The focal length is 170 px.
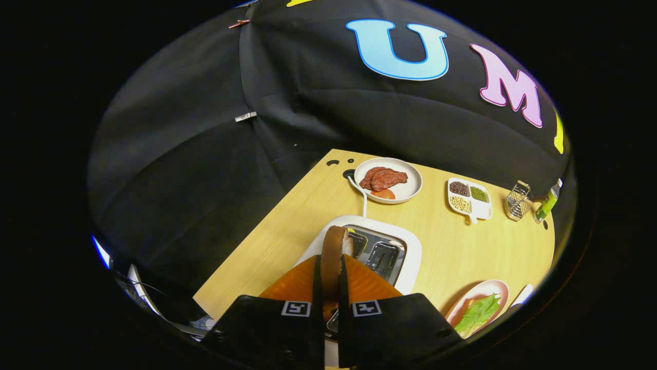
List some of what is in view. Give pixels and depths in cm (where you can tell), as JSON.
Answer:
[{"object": "green bottle", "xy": [548, 203]}, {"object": "white plate", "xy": [417, 185], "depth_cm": 44.5}, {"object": "white toaster", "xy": [410, 254], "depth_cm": 14.6}, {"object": "small wire rack", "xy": [517, 200]}, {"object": "pink plate", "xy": [480, 293]}, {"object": "white cord", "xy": [365, 206]}]

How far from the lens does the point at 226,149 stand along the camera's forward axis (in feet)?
1.752

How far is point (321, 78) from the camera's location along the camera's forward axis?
470mm

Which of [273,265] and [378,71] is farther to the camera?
[378,71]

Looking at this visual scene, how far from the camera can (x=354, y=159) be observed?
1.987 feet

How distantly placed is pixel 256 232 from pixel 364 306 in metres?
0.405

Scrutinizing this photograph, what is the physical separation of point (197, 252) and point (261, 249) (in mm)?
457

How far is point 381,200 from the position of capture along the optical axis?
1.361 feet

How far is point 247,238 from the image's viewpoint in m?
0.388

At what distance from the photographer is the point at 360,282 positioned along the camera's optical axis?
0.314 feet

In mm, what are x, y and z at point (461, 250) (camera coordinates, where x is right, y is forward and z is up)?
(298, 281, -153)

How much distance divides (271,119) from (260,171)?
270 mm

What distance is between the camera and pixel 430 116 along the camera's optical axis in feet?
1.382

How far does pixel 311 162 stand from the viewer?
2.562 ft

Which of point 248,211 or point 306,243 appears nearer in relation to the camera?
point 306,243

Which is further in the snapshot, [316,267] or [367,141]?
[367,141]

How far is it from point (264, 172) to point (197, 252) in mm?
534

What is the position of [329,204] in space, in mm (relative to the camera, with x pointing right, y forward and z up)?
(-7, 443, -39)
